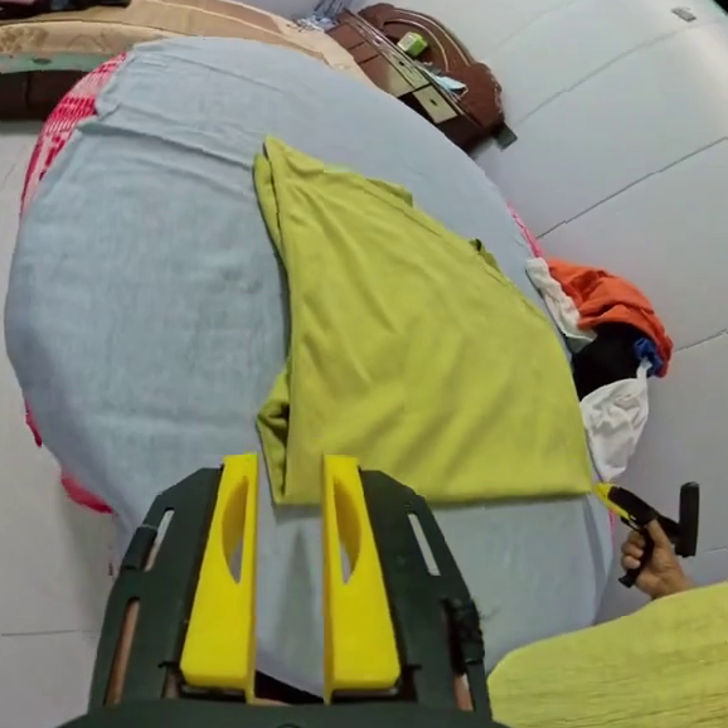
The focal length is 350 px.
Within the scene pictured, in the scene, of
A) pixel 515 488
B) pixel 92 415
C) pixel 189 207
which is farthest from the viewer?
pixel 515 488

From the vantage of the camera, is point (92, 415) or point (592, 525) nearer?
point (92, 415)

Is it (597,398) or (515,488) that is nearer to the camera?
(515,488)

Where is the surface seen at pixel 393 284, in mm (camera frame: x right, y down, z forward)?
(40, -107, 482)

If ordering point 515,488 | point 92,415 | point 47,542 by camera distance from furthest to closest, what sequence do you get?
point 47,542 → point 515,488 → point 92,415

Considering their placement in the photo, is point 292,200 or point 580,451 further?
point 580,451

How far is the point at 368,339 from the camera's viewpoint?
1.318 ft

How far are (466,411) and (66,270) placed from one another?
1.555ft

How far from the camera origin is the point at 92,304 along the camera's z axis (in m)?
0.241

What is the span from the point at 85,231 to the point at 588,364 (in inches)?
46.00

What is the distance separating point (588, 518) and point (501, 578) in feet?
1.525

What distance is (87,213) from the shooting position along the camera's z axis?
10.72 inches

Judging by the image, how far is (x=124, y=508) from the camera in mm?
194

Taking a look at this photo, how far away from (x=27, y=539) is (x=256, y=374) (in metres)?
1.104

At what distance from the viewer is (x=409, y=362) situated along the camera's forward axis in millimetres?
434

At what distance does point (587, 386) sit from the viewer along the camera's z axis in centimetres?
98.2

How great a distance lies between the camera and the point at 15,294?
209 mm

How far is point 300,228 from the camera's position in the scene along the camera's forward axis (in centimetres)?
42.2

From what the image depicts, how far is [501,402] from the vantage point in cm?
55.0

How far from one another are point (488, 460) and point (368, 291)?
0.268 metres

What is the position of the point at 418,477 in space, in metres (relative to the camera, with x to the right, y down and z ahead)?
(0.061, 0.118, 0.369)

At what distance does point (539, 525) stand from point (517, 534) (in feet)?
0.297

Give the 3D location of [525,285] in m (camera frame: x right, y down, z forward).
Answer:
(0.451, -0.237, 0.973)
